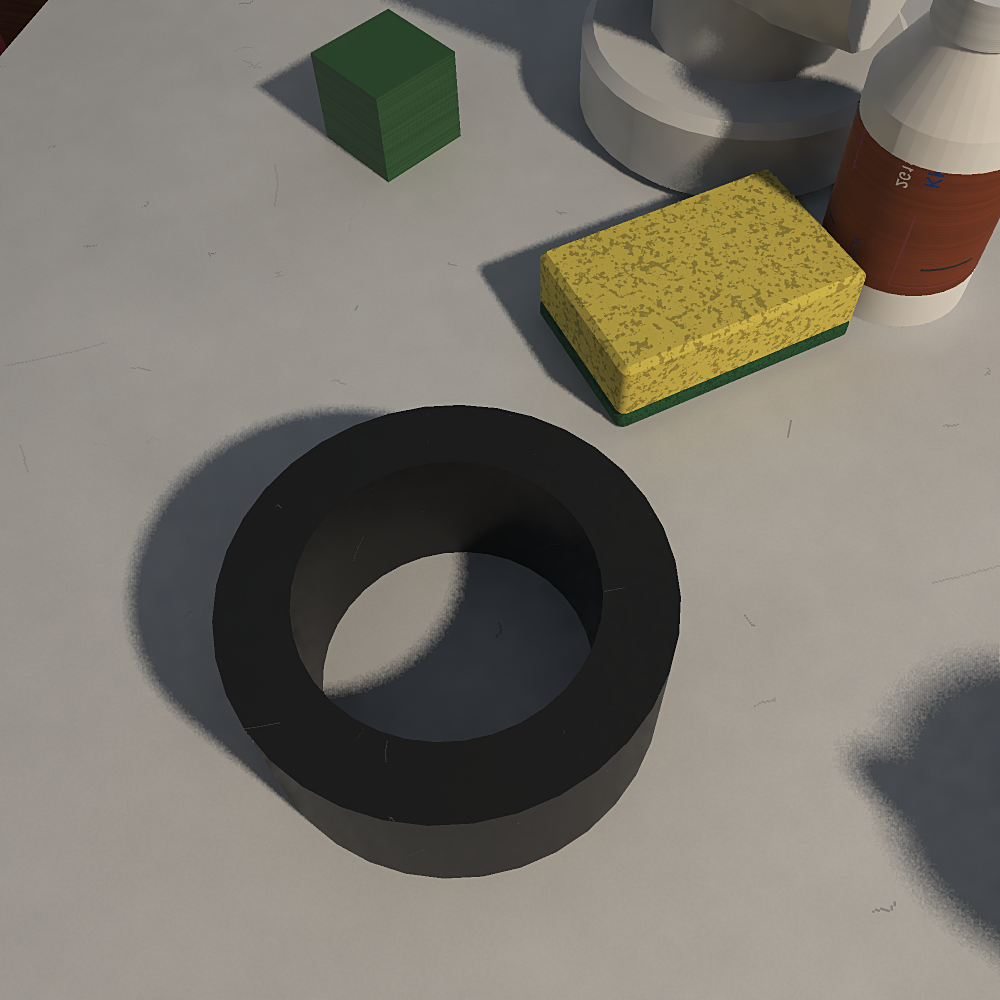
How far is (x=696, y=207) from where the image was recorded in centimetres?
35.6

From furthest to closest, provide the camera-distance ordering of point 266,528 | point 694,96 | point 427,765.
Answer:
1. point 694,96
2. point 266,528
3. point 427,765

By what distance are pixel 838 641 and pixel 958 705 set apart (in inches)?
1.38

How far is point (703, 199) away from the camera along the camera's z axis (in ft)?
1.173

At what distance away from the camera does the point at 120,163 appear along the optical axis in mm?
419

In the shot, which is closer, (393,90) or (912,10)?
(393,90)

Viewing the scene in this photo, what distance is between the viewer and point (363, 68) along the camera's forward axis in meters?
0.386

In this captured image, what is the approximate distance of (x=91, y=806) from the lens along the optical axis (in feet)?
0.929

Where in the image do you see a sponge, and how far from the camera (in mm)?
(697, 295), 335 mm

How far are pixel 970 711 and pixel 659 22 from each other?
0.851 ft

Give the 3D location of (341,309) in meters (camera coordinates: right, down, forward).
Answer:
(-0.055, -0.067, 0.375)

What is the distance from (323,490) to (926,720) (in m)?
0.173

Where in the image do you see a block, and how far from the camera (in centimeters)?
[388, 93], 38.0 centimeters

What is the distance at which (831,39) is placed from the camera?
0.346 m

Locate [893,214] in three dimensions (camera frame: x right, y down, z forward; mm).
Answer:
(120, -87, 327)

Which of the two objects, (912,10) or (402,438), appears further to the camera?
(912,10)

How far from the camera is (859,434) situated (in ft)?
1.116

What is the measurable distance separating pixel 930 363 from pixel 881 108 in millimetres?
88

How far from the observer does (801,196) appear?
39.8 centimetres
